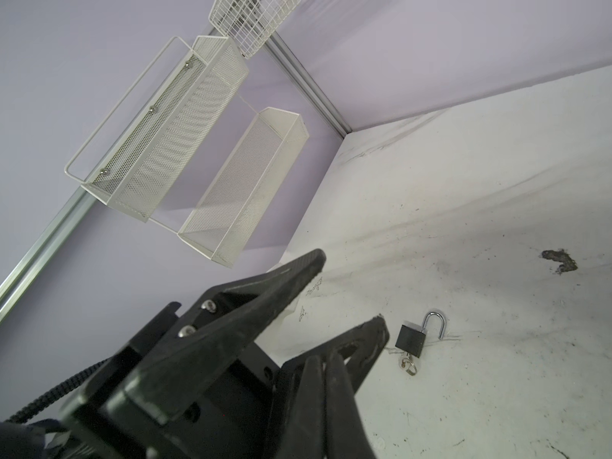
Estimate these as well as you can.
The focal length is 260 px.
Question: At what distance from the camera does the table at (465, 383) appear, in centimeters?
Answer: 27.1 cm

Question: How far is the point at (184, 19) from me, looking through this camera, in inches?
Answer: 20.9 in

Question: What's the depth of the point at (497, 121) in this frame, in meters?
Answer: 0.395 m

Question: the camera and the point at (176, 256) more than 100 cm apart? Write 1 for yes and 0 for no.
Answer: 0

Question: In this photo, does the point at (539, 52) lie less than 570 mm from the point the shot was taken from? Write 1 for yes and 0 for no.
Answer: 1

